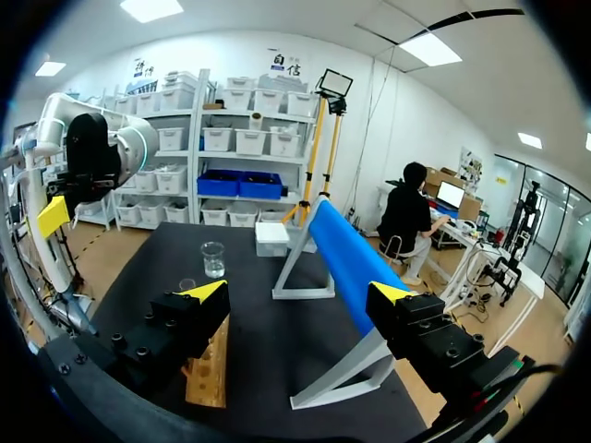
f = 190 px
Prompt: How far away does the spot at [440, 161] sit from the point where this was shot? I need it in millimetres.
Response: about 2766 mm

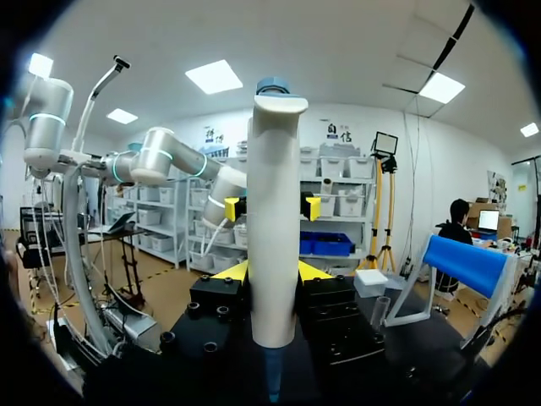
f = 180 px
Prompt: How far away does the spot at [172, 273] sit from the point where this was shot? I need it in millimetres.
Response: about 2038 mm

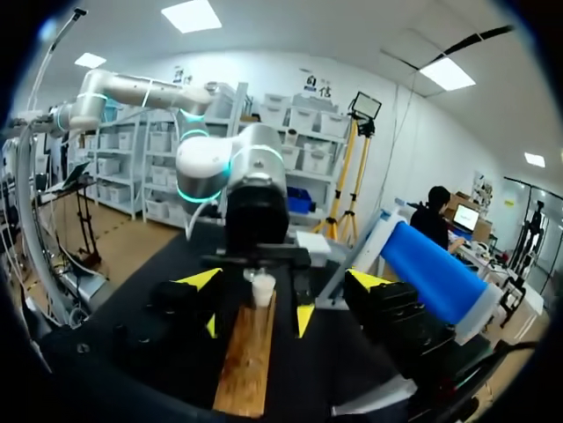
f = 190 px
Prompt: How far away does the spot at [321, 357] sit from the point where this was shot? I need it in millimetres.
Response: about 259 mm

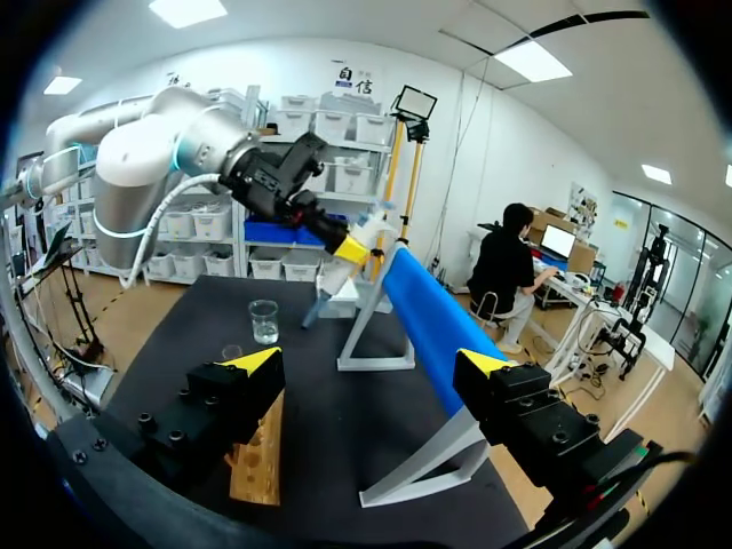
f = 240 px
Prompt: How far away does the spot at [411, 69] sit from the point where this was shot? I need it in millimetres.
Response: about 1889 mm

